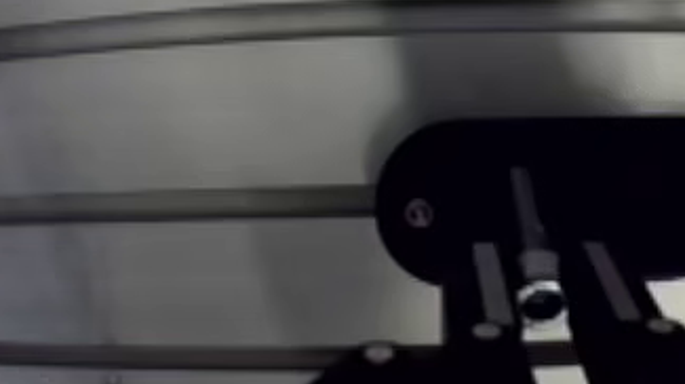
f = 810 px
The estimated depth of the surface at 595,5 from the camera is 8 inches.
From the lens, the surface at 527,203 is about 8 inches away.
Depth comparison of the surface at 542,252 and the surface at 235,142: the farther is the surface at 235,142.
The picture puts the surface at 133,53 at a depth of 8 inches.
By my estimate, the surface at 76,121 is 9 inches from the camera.
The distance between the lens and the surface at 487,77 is 8 inches.
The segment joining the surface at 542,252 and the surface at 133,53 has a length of 5 inches.
